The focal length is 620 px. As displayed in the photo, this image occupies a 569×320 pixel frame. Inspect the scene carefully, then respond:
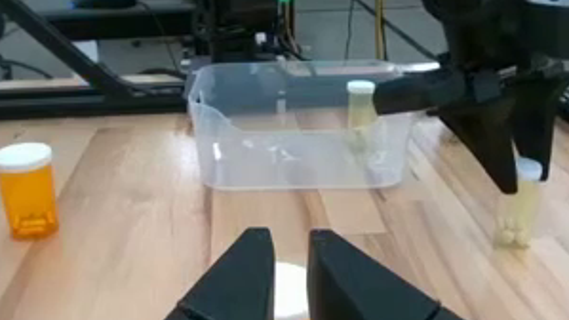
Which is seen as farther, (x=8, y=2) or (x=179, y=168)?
(x=8, y=2)

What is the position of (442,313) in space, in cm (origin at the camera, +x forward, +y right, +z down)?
(7.6, 1.9, 1.8)

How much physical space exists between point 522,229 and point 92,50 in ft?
2.777

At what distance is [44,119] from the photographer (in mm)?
727

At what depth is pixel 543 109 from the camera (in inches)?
16.74

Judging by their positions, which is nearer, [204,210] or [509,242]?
[509,242]

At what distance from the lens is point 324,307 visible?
94mm

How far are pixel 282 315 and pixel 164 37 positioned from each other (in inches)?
34.49

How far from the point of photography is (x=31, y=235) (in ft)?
1.540

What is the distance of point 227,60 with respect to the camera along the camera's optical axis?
2.379 feet

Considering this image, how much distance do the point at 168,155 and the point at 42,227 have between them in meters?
0.178

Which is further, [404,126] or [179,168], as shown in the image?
[179,168]

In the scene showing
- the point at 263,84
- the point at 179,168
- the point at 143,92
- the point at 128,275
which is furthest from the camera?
the point at 143,92

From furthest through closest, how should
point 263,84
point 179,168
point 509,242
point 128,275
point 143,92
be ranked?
point 143,92 > point 263,84 > point 179,168 > point 509,242 > point 128,275

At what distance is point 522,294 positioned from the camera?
404mm

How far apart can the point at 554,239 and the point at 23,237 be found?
0.399m

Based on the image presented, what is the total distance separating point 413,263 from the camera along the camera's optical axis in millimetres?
436

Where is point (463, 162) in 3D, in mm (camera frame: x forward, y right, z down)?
(598, 166, 2)

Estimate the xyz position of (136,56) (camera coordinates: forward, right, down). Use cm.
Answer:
(107.9, -26.4, -18.4)

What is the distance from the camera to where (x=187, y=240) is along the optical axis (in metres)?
0.466

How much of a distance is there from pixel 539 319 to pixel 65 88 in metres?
0.601

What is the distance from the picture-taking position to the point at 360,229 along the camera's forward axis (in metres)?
0.482

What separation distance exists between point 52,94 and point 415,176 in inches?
17.76
